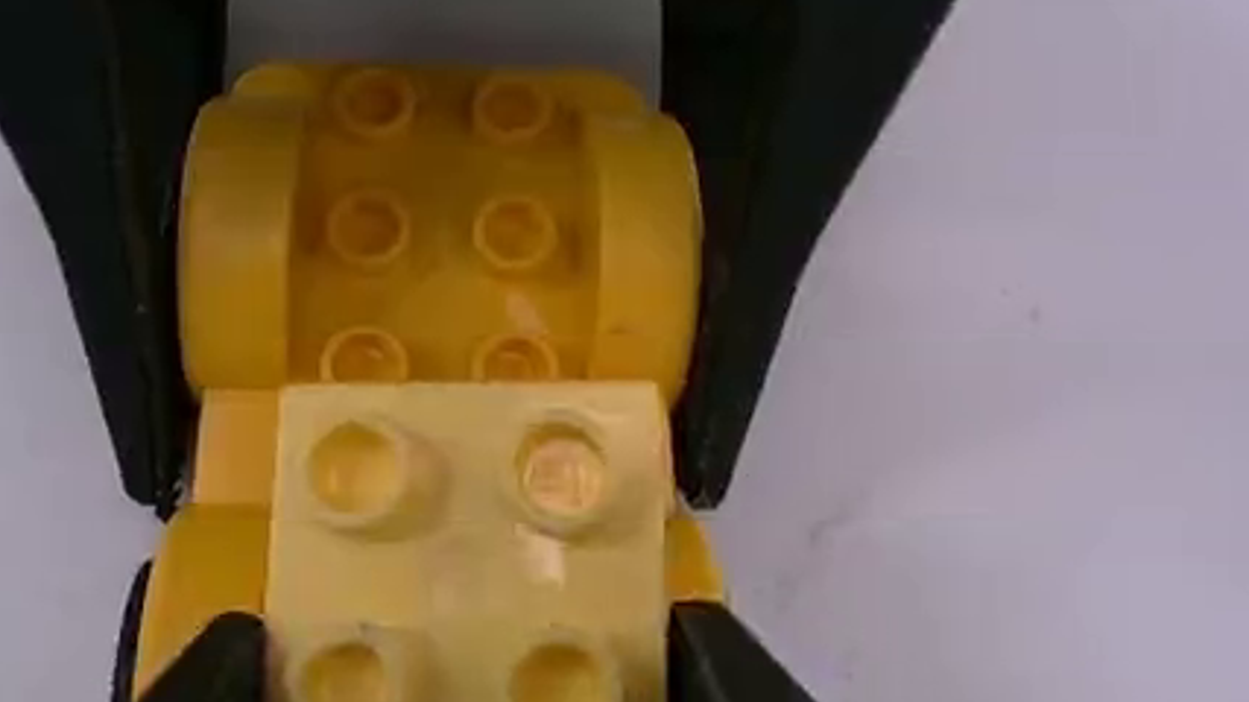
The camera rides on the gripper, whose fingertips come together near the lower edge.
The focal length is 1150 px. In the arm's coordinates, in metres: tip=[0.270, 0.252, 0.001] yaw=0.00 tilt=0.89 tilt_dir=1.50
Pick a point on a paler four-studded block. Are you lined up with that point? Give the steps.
Paler four-studded block: at (469, 545)
Going straight down, the gripper lands at: (477, 673)
Offset right in the picture ~ -0.001 m
Offset up in the picture ~ 0.009 m
Picture right, in the arm's axes = (cos(yaw), sin(yaw)) = (cos(0.00), sin(0.00)) = (1.000, 0.000)
Picture up, in the arm's axes = (-sin(yaw), cos(yaw)) = (0.000, 1.000)
Move = offset right * picture right + offset up * picture up = -0.001 * (1.000, 0.000) + 0.009 * (0.000, 1.000) = (-0.001, 0.009) m
New position = tip + move = (0.270, 0.252) + (-0.001, 0.009) = (0.269, 0.261) m
Distance to move = sqrt((-0.001)**2 + 0.009**2) = 0.009 m
Lined up (within 0.02 m)? 0.009 < 0.02, so yes
